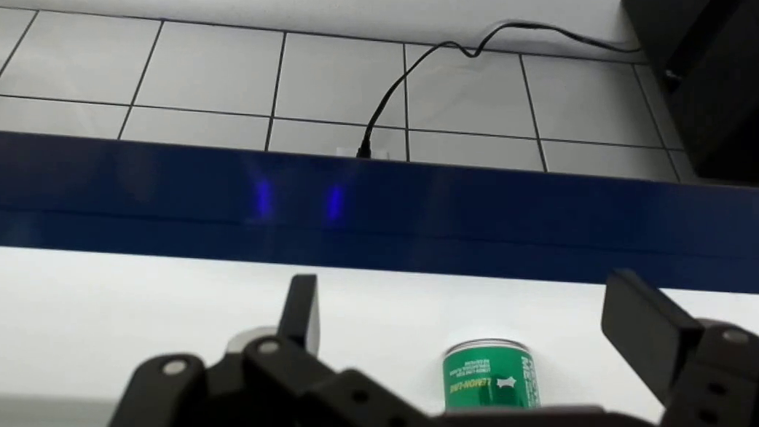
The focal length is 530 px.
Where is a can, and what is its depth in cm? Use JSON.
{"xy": [489, 376], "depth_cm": 32.4}
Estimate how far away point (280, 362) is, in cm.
10.8
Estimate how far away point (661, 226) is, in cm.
29.6
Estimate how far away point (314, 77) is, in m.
0.843
